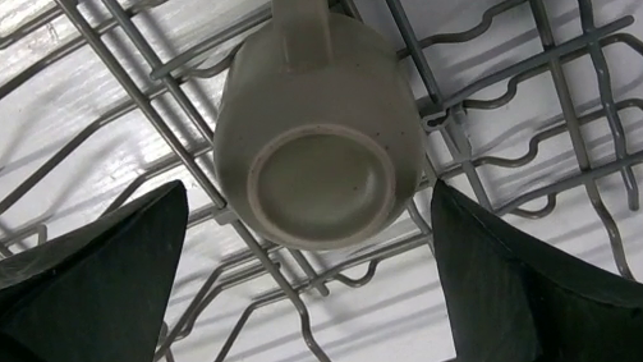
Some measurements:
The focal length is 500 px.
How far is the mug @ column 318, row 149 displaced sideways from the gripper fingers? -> 0.4 cm to the right
